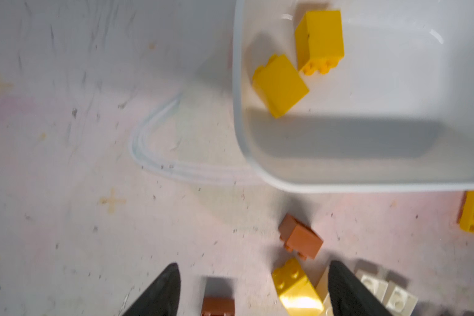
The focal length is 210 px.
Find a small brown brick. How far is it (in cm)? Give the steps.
Pixel: (301, 240)
Edges: (290, 251), (307, 226)
Span in the image = sqrt((307 - 290)^2 + (251 - 226)^2) = 30 px
True span: about 2.7 cm
Depth = focal length * true span / span in the image = 210 * 2.7 / 30 = 18.9 cm
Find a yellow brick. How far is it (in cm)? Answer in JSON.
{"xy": [319, 30], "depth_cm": 17.8}
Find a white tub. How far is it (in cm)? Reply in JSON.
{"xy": [418, 117], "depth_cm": 22.7}
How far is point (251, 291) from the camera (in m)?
0.220
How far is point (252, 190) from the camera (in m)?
0.215
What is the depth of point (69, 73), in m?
0.192
